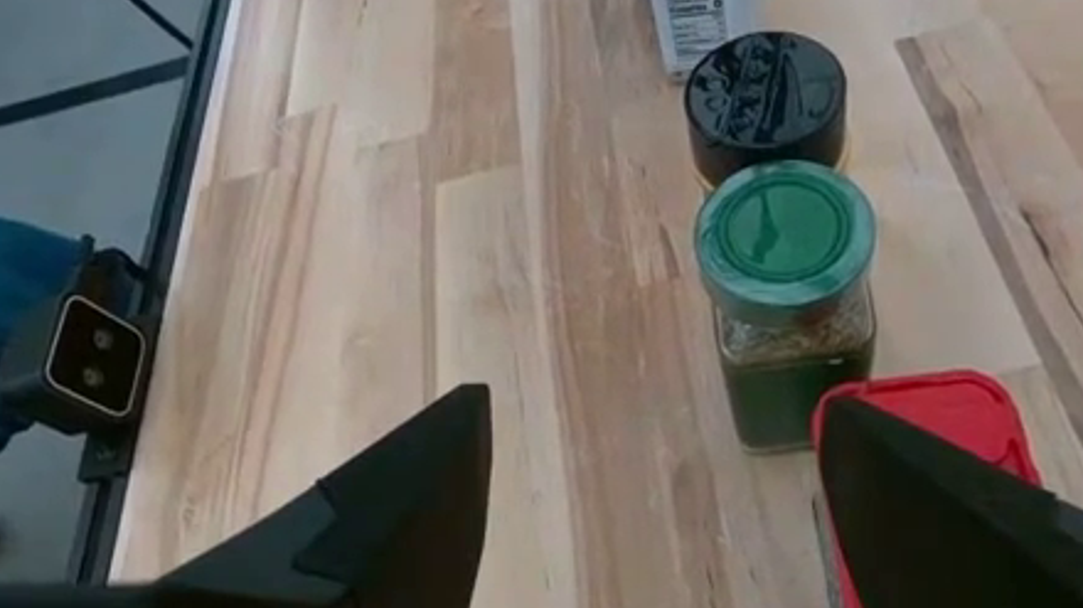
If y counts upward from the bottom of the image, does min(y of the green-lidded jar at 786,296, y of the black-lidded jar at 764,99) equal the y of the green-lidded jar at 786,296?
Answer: yes
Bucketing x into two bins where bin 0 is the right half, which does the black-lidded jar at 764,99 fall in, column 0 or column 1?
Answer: column 0
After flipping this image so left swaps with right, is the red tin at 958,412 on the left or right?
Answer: left
